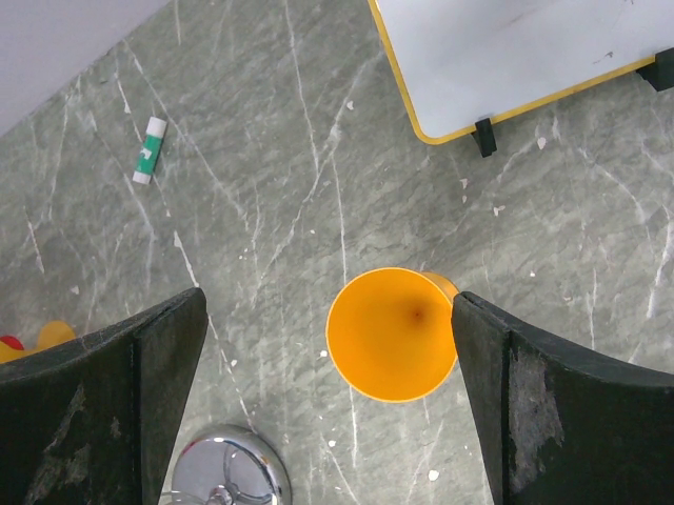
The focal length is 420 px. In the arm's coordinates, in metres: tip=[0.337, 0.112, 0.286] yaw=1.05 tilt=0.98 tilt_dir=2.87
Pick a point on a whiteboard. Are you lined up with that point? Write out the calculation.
Whiteboard: at (471, 60)
Going straight down, the gripper lands at: (409, 284)
Error right in the image ~ 0.038 m
Error up in the image ~ 0.187 m
Image right, in the arm's axes = (cos(yaw), sin(yaw)) = (cos(1.05), sin(1.05)) = (0.498, 0.867)
Image up, in the arm's axes = (-sin(yaw), cos(yaw)) = (-0.867, 0.498)
Move = error right * image right + error up * image up = 0.038 * (0.498, 0.867) + 0.187 * (-0.867, 0.498) = (-0.143, 0.126) m
Target = tip + move = (0.337, 0.112) + (-0.143, 0.126) = (0.194, 0.238) m
Length of the move = sqrt((-0.143)**2 + 0.126**2) = 0.191 m
Lined up (within 0.02 m)? 0.191 >= 0.02, so no
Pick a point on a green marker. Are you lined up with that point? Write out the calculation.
Green marker: at (155, 130)
Going straight down, the gripper lands at: (409, 284)
Error right in the image ~ -0.332 m
Error up in the image ~ 0.179 m
Image right, in the arm's axes = (cos(yaw), sin(yaw)) = (cos(1.05), sin(1.05)) = (0.498, 0.867)
Image up, in the arm's axes = (-sin(yaw), cos(yaw)) = (-0.867, 0.498)
Move = error right * image right + error up * image up = -0.332 * (0.498, 0.867) + 0.179 * (-0.867, 0.498) = (-0.321, -0.199) m
Target = tip + move = (0.337, 0.112) + (-0.321, -0.199) = (0.016, -0.087) m
Length of the move = sqrt((-0.321)**2 + (-0.199)**2) = 0.378 m
Lined up (within 0.02 m)? 0.378 >= 0.02, so no
